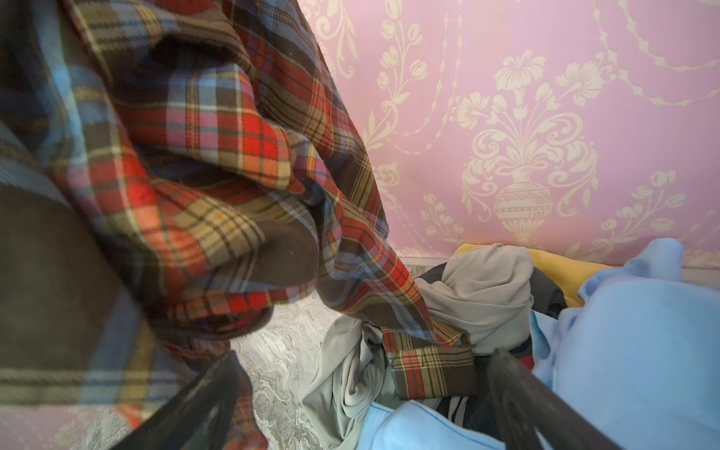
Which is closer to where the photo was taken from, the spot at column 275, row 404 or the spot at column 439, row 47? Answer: spot at column 439, row 47
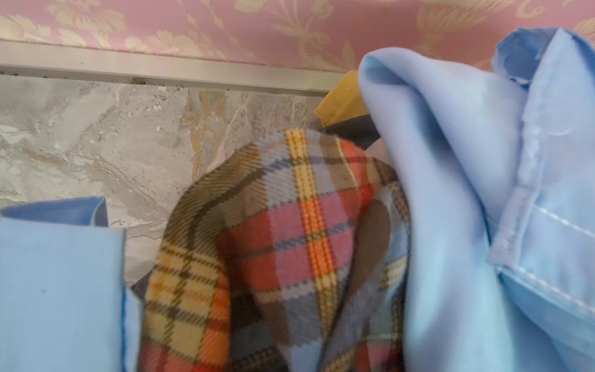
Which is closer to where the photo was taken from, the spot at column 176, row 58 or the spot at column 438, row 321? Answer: spot at column 438, row 321
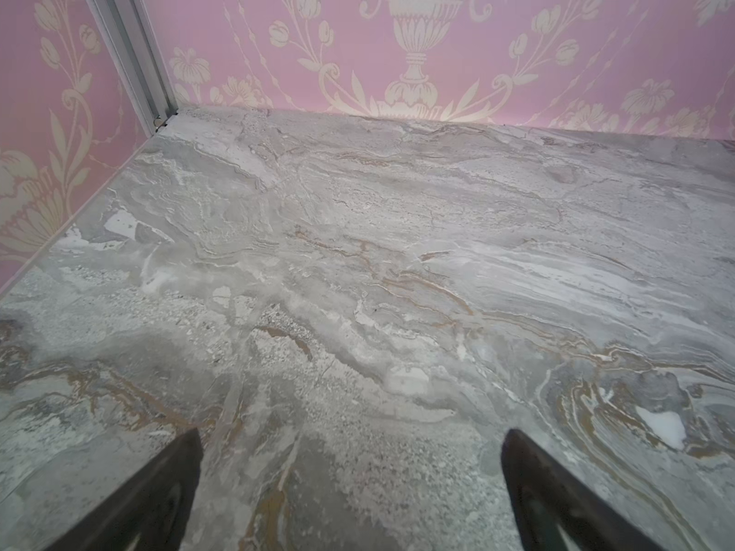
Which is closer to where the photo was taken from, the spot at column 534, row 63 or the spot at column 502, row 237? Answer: spot at column 502, row 237
